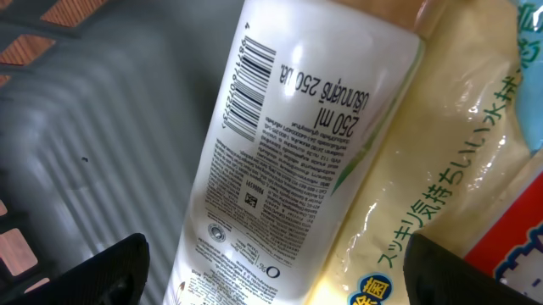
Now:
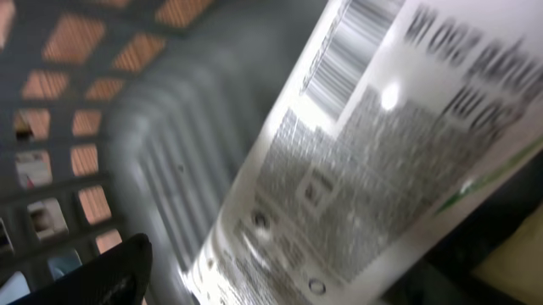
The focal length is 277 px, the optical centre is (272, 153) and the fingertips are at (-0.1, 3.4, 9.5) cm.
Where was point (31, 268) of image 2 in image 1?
out of view
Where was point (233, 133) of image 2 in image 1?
[134, 125]
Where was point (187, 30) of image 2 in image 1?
[78, 31]
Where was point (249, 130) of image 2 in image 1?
[148, 122]
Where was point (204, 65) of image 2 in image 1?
[99, 62]
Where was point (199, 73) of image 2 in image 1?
[96, 69]
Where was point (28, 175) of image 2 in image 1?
out of view
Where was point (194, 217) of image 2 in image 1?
[104, 206]
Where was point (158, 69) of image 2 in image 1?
[49, 65]
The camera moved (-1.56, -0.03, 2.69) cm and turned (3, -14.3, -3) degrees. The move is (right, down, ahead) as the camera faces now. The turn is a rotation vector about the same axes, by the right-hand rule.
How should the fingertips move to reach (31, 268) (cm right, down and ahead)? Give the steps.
Same point in image 1: out of view, so can't triangulate
Depth ≈ 13.8 cm
Right of the camera ≈ -12.2 cm
Down from the camera ≈ 5.8 cm
From the fingertips = (right, down, depth) - fingertips = (-12.2, 5.8, 13.8) - (-0.1, 3.4, 9.5) = (-12.1, 2.4, 4.3) cm
If I closed now, would that point be between the fingertips? no
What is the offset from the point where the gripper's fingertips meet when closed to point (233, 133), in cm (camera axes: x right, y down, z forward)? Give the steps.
Same point in image 1: (134, 125)
Lens distortion: small, but the parallax is too slight for a reliable depth
Depth ≈ 13.0 cm
Right of the camera = (x - centre x) · depth / focal length = (233 - 272) · 13.0 / 277 = -1.8 cm
Down from the camera = (y - centre y) · depth / focal length = (133 - 153) · 13.0 / 277 = -0.9 cm
From the fingertips = (right, down, depth) - fingertips = (-1.8, -0.9, 13.0) - (-0.1, 3.4, 9.5) = (-1.7, -4.3, 3.5) cm
If I closed now, would that point be between the fingertips? no
